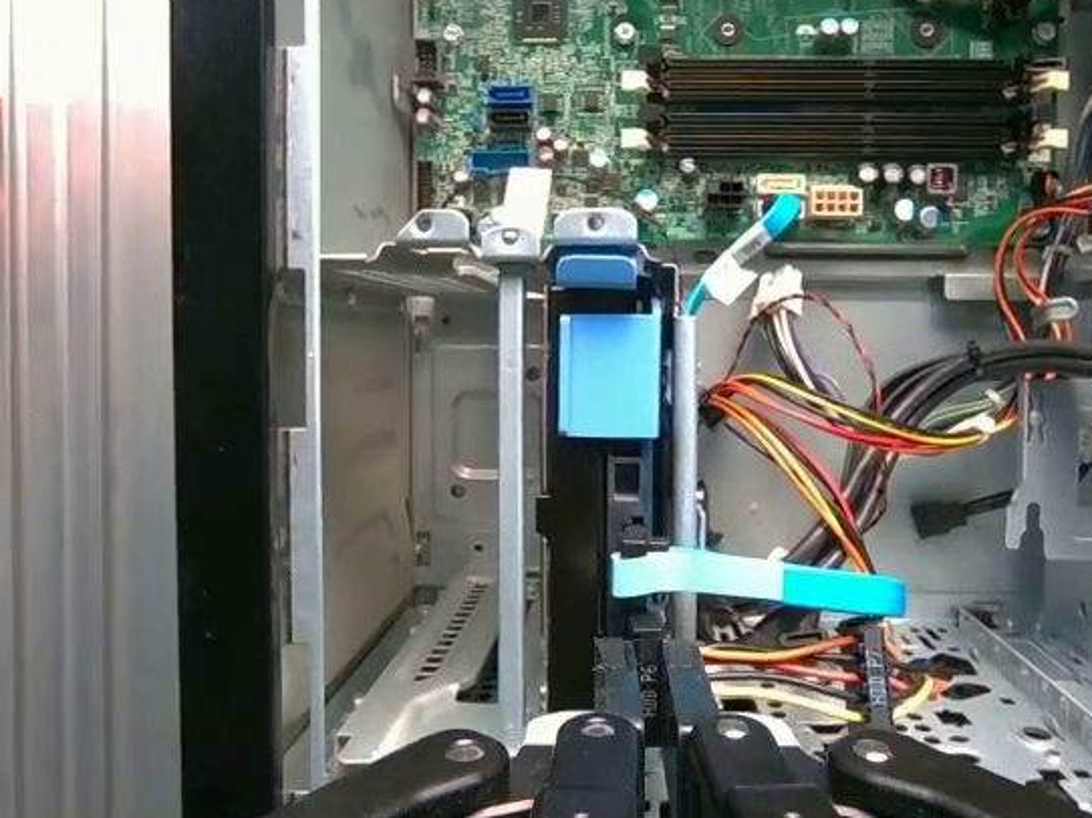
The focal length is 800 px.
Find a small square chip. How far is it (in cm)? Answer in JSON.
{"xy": [540, 23], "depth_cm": 30.5}
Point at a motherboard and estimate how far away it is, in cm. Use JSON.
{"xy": [702, 45], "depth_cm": 30.3}
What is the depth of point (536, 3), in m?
0.30
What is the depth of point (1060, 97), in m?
0.31
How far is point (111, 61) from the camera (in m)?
0.33
